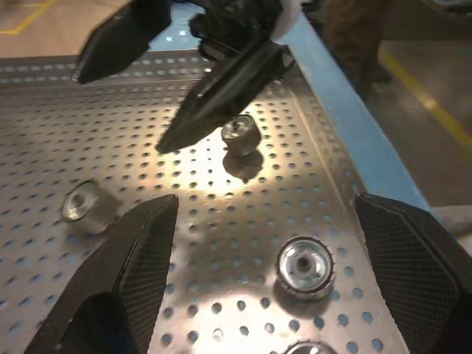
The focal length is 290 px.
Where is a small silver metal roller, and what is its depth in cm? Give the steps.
Position in the image: (89, 208)
Opposite edges: (77, 226), (106, 190)
Apparent size = √((106 − 77)² + (226 − 190)²) = 46 px
Real size ≈ 3.0 cm
Depth = focal length × real size / apparent size = 290 × 3.0 / 46 = 18.9 cm
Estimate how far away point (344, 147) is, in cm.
22.5
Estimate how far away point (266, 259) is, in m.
0.193
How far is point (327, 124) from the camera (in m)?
0.250
